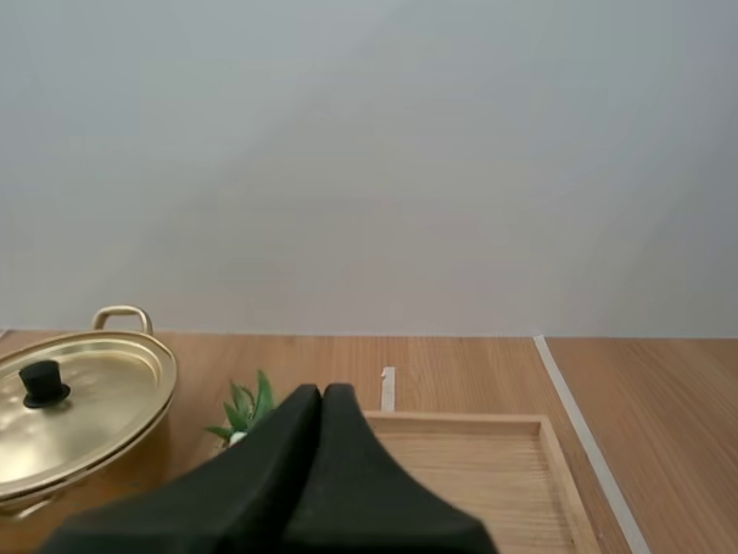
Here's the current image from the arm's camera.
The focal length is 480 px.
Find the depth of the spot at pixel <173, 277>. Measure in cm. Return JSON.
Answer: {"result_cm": 51.7}
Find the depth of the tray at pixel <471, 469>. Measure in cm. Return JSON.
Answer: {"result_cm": 35.0}
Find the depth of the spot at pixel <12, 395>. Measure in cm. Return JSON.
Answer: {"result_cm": 33.9}
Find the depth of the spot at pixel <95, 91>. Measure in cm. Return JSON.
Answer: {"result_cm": 42.9}
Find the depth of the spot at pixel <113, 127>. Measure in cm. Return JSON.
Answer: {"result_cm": 44.4}
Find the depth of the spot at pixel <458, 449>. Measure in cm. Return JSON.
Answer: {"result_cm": 36.7}
